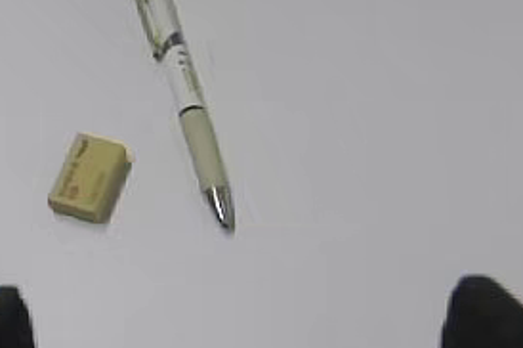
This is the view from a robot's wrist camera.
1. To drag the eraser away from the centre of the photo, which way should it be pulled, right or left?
left
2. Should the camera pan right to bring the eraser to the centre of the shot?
no
